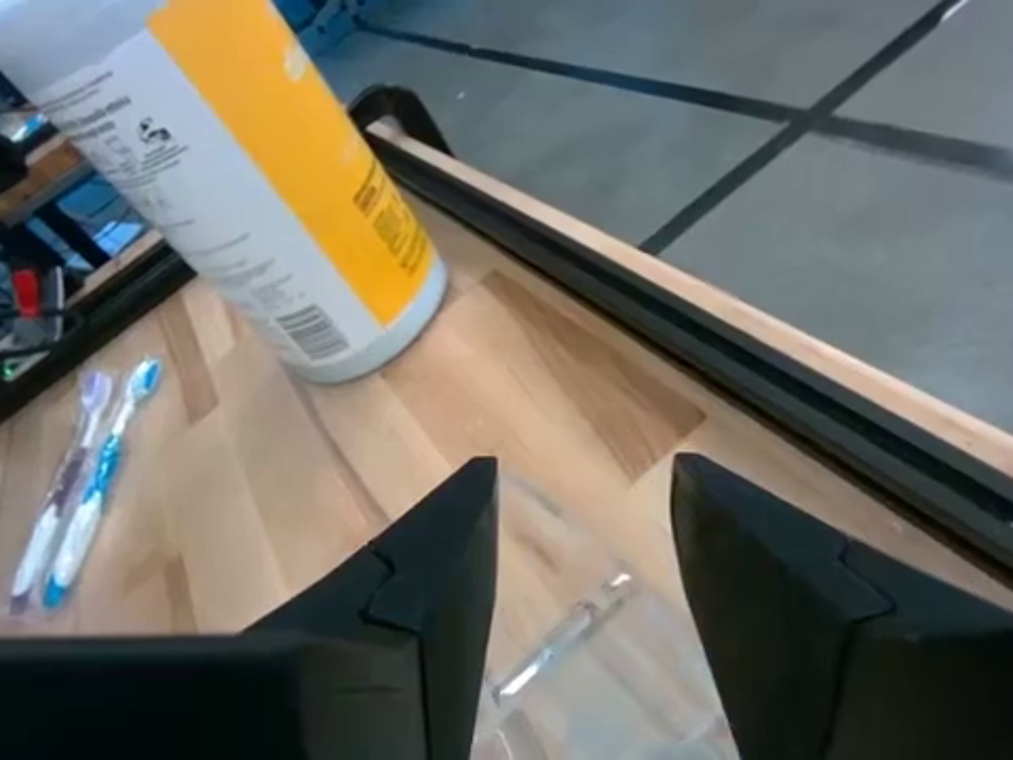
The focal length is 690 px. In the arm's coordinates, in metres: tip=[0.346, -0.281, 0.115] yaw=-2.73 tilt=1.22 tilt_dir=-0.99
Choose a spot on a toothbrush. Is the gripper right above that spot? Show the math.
Toothbrush: pixel (140, 389)
Going straight down, the gripper lands at: (764, 743)
Error right in the picture ≈ -0.351 m
Error up in the picture ≈ 0.267 m
Picture right, in the arm's axes = (cos(yaw), sin(yaw)) = (cos(-2.73), sin(-2.73)) = (-0.916, -0.400)
Picture up, in the arm's axes = (-sin(yaw), cos(yaw)) = (0.400, -0.916)
Move = error right * picture right + error up * picture up = -0.351 * (-0.916, -0.400) + 0.267 * (0.400, -0.916) = (0.428, -0.104) m
Target = tip + move = (0.346, -0.281) + (0.428, -0.104) = (0.774, -0.385) m
Distance to move = sqrt(0.428^2 + (-0.104)^2) = 0.440 m
Lined up (within 0.02 m)? 0.440 >= 0.02, so no
